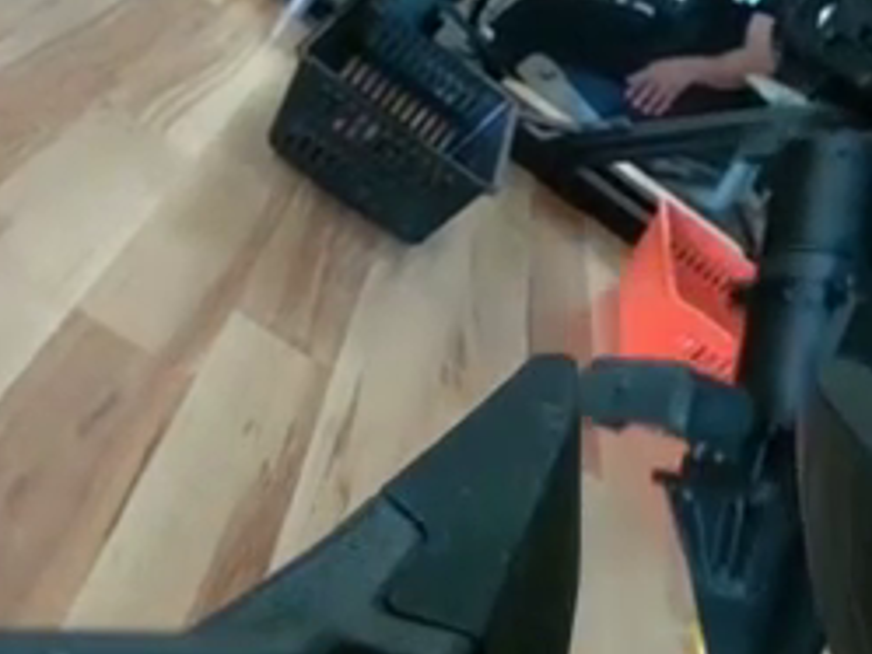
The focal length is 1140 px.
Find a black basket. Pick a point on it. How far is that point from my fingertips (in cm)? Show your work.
Where the fingertips would meet: at (706, 413), depth ≈ 11.0 cm
Black basket: at (393, 124), depth ≈ 52.7 cm
Forward = object depth - fingertip depth = 52.7 - 11.0 = 41.7 cm
Right of the fingertips ≈ -10.6 cm
Down from the fingertips ≈ -6.1 cm
Distance = √(forward² + right² + down²) = √(41.7² + (-10.6)² + (-6.1)²) = 43.5 cm
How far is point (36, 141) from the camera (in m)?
0.420
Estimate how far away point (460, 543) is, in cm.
6.7
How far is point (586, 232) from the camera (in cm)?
75.5
